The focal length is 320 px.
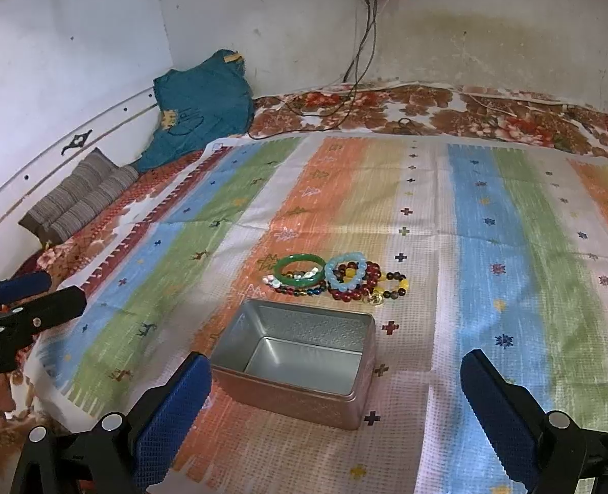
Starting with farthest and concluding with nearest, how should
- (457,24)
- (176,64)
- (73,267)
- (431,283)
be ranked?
(176,64)
(457,24)
(73,267)
(431,283)

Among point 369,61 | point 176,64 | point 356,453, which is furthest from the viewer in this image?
point 176,64

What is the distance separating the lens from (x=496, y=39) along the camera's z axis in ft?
2.320

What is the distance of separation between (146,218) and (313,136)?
1.582 feet

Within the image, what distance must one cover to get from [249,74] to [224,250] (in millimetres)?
963

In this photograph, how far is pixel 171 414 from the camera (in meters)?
0.080

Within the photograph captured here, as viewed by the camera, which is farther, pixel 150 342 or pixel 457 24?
pixel 457 24

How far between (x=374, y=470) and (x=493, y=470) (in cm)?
11.0

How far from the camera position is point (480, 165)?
23.41 inches

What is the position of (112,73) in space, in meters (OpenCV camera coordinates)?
(-0.783, -0.699, 0.940)

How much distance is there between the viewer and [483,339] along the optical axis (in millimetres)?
298

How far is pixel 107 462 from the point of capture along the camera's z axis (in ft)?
0.168

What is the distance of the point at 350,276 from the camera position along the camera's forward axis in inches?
16.35

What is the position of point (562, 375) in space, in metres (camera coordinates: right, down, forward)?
(0.275, 0.135, 0.230)

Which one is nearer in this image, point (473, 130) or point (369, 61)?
point (473, 130)

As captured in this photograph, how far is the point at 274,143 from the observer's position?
85.2 centimetres

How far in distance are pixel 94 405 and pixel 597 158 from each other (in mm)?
1187

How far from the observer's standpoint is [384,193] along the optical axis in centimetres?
55.7

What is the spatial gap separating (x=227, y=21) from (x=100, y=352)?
4.086 ft

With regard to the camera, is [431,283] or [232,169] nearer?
[431,283]

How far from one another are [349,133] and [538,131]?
55.3 cm

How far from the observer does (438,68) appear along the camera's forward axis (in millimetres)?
866

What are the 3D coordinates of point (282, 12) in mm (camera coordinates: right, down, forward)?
(-110, -872, 926)
